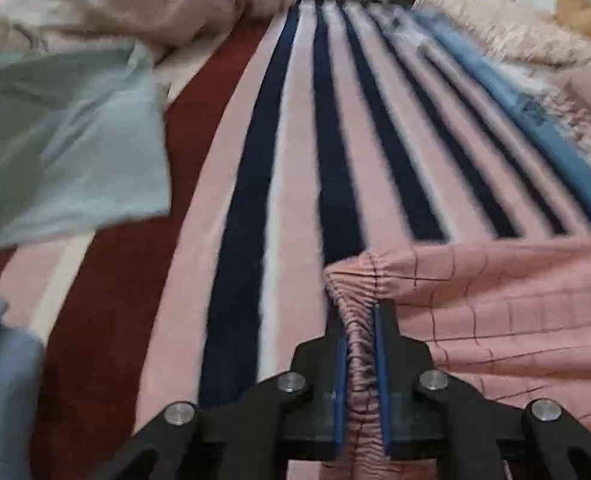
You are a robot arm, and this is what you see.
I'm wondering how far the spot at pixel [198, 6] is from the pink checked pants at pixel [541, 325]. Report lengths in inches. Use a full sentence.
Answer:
The vector from the pink checked pants at pixel [541, 325] to the spot at pixel [198, 6] has a length of 24.3 in.
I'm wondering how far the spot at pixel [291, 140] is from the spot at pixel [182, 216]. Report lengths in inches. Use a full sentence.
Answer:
The vector from the spot at pixel [182, 216] to the spot at pixel [291, 140] has a length of 5.7 in.
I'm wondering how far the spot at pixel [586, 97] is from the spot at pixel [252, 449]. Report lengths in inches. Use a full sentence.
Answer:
The vector from the spot at pixel [252, 449] to the spot at pixel [586, 97] has a length of 28.2 in.
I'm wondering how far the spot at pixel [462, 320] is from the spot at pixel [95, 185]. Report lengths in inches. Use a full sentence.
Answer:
The vector from the spot at pixel [95, 185] to the spot at pixel [462, 320] has a length of 11.2 in.
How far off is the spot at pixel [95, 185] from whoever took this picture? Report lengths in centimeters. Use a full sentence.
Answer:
Along the camera's viewing axis, the spot at pixel [95, 185] is 27.2 cm out.
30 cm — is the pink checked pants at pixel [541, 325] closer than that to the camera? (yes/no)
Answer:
yes
